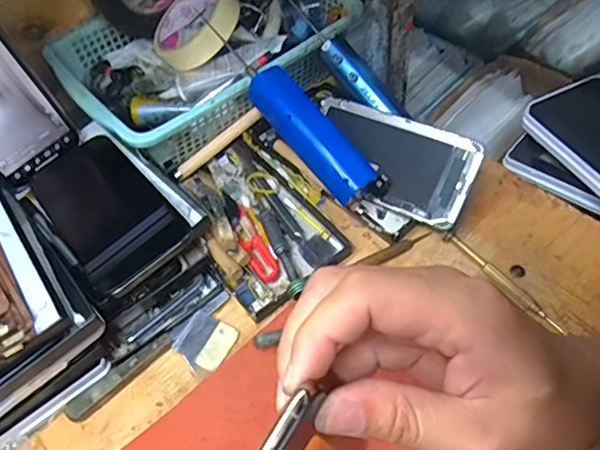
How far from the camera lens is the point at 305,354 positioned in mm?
185

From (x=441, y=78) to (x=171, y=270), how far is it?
1.466 feet

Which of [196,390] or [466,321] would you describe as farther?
[196,390]

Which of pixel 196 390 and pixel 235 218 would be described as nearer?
pixel 196 390

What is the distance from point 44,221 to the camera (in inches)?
16.56

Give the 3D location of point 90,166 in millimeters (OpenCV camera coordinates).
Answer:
(-196, -54, 494)

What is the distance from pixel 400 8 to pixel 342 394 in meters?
0.331

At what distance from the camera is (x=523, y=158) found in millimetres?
478

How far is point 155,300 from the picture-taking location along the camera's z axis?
407 mm

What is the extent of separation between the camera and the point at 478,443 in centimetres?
18.8

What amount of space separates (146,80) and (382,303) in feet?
1.409

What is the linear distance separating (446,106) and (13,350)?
20.97 inches

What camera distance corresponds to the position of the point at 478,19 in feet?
2.382

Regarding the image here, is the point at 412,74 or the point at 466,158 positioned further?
the point at 412,74

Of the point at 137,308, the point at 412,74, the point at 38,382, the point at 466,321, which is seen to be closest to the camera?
the point at 466,321

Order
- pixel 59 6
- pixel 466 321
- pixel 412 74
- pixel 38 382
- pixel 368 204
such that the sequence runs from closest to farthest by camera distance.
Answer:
pixel 466 321 → pixel 38 382 → pixel 368 204 → pixel 59 6 → pixel 412 74

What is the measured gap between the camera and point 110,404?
14.88 inches

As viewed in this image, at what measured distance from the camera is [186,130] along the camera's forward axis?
1.527 feet

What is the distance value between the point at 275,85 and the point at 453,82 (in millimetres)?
330

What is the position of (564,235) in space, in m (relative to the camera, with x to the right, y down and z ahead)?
(0.211, 0.009, 0.422)

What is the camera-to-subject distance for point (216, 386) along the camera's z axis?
14.85 inches

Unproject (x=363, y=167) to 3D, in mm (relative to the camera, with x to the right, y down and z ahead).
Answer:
(52, -46, 428)

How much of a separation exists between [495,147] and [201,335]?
438 mm
